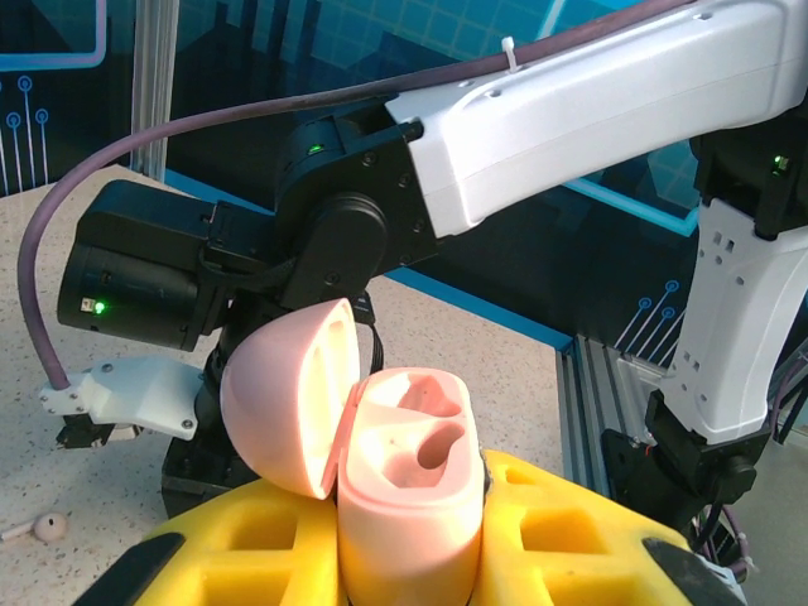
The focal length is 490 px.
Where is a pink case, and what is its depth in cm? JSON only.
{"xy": [412, 493], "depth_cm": 6.1}
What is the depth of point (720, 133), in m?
0.277
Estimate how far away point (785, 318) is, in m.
0.322
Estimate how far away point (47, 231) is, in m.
0.547
